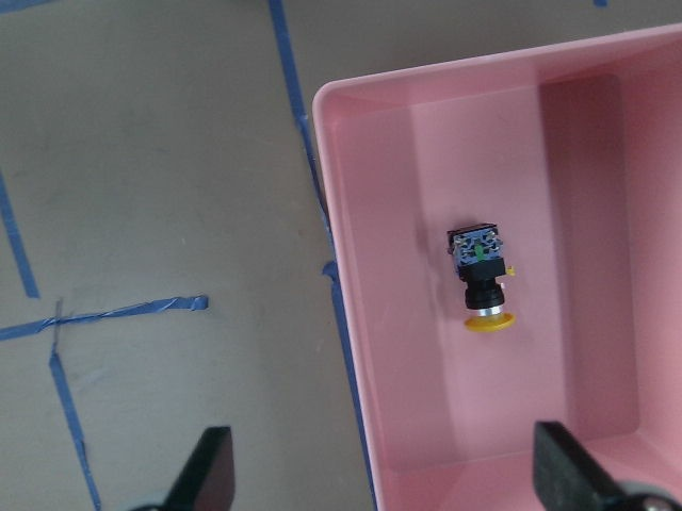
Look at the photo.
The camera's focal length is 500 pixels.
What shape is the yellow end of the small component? Round and flat, like a disc
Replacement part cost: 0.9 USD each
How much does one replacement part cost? One replacement part costs 0.9 USD.
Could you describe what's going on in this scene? A pink plastic bin sits on a grey surface marked with strips of blue tape. Inside the bin lies a small black and blue component with a yellow cap, and two dark gripper fingers show at the bottom edge of the view.
Tell me the distance from the viewpoint to the button at (483, 280). In centimetres, please. Number only. 36.3
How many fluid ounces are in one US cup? 8 fluid ounces
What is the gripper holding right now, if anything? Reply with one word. Nothing
